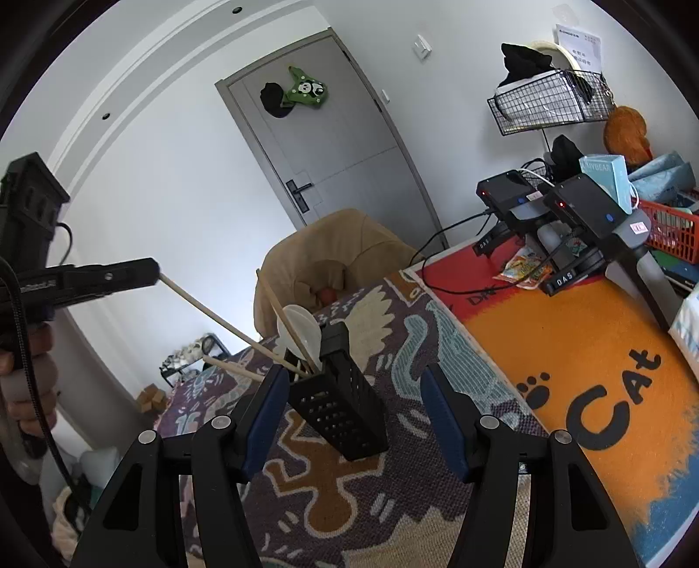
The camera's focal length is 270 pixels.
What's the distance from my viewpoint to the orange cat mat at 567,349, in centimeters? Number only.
21.4
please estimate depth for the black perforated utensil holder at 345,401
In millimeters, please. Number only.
199
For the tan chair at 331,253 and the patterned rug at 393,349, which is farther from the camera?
tan chair
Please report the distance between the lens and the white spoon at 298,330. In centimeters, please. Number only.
22.8
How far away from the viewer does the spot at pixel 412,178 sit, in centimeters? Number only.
160.0
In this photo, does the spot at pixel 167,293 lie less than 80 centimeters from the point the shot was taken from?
Nope
